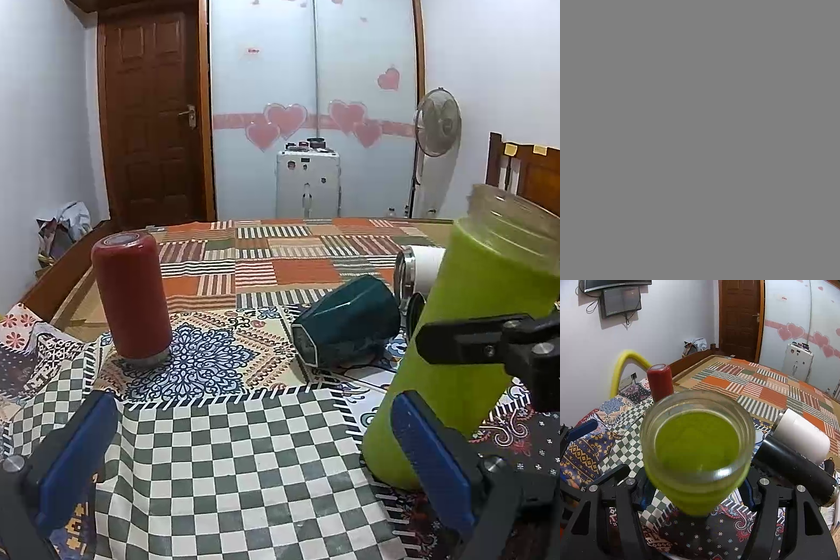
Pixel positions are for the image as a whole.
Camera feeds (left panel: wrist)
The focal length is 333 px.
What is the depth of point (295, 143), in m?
1.851
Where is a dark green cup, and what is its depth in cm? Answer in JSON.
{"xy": [344, 323], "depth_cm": 27.6}
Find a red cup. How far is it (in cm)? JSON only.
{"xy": [133, 302], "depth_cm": 27.3}
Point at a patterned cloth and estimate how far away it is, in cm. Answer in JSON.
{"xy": [244, 486], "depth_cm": 19.6}
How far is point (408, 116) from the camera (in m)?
1.948
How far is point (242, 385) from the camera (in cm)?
28.9
